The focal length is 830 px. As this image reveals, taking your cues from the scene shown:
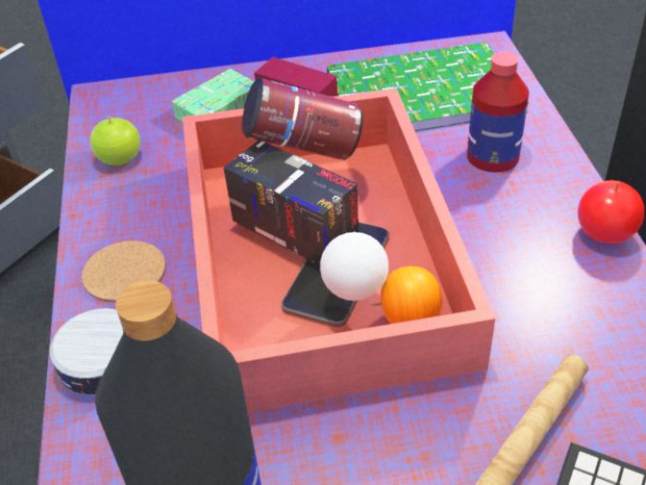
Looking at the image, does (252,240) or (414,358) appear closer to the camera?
(414,358)

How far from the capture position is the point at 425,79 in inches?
44.58

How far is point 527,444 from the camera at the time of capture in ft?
2.31

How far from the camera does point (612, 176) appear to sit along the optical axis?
4.890ft

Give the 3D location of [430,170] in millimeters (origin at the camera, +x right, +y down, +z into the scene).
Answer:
(116, -78, 897)

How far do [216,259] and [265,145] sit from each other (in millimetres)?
136

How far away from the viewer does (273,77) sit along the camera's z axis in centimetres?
106.3

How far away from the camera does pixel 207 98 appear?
3.611 ft

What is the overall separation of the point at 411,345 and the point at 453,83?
496 millimetres

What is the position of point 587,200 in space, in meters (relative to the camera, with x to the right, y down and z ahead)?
(0.285, -0.045, 0.885)

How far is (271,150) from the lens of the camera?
90.8cm

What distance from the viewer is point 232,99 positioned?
1.10 metres

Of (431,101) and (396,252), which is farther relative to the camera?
(431,101)

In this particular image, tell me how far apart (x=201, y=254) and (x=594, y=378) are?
397 millimetres

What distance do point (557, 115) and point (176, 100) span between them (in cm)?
50.2

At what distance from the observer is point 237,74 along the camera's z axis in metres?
1.14

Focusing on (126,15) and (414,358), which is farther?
(126,15)
